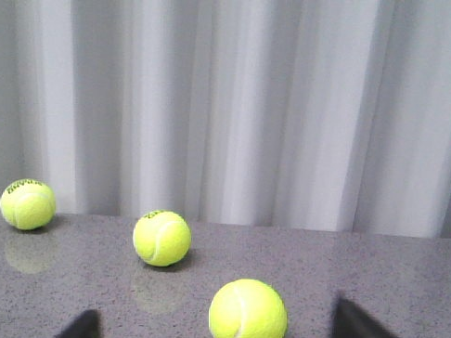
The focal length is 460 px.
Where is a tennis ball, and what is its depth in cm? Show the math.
Position in the image: (247, 310)
Edges: (209, 318), (286, 318)
Size in pixels = 286 − 209 = 77 px
True size ≈ 6.5 cm
Depth = focal length × true size / size in pixels = 460 × 6.5 / 77 = 38.8 cm
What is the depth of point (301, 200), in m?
0.700
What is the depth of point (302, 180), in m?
0.690
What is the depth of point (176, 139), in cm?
66.1
